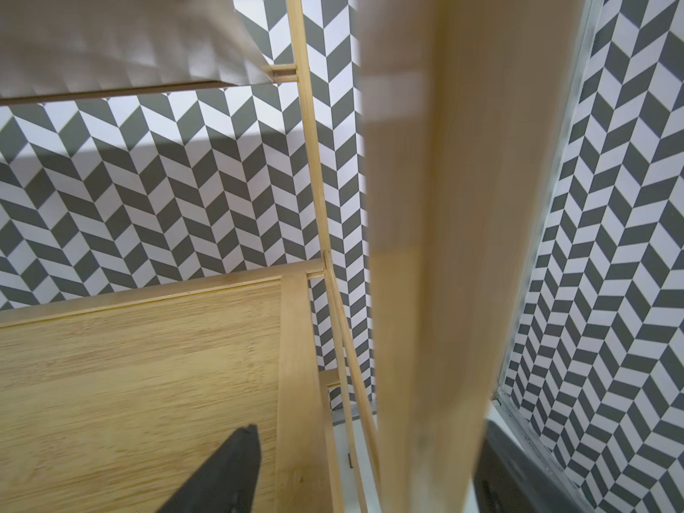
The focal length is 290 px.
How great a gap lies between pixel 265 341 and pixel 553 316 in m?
0.41

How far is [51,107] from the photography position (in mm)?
274

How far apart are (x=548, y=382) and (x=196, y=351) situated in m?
0.49

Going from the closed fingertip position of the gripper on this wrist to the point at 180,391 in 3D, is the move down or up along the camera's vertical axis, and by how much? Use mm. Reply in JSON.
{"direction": "down", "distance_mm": 19}

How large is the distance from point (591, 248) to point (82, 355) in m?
0.50

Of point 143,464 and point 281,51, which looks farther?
point 281,51

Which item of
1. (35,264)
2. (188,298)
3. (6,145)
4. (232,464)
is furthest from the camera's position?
(35,264)

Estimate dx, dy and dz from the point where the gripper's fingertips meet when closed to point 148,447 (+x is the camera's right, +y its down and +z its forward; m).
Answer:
(-0.097, 0.032, 0.045)

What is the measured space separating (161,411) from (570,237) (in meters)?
0.45

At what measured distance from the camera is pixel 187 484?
67 millimetres

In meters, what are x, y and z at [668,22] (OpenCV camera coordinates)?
(0.290, -0.195, 0.256)

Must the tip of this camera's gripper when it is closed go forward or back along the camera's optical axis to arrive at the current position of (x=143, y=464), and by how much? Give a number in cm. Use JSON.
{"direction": "forward", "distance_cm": 3.8}

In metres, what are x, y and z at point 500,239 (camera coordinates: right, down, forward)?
(0.023, -0.002, 0.041)

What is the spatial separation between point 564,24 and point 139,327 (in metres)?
0.26

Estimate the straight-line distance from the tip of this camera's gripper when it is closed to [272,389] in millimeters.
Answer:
78

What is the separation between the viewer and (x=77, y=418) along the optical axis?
0.517 feet

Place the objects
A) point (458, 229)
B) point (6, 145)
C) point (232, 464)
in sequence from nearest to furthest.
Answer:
point (458, 229) < point (232, 464) < point (6, 145)

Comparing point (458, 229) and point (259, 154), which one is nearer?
point (458, 229)

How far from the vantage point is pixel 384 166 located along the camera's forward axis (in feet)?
0.19

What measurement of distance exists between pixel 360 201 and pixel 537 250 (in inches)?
10.50

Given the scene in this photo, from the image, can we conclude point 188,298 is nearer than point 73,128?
Yes

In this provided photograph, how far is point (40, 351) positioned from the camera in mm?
205

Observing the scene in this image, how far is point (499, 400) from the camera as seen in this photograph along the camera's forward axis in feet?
1.64

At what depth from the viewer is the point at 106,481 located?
0.13m

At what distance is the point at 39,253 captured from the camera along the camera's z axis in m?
0.32

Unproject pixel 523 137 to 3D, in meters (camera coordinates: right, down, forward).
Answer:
(0.023, -0.014, 0.037)

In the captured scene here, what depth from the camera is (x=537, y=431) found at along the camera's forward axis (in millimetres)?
463
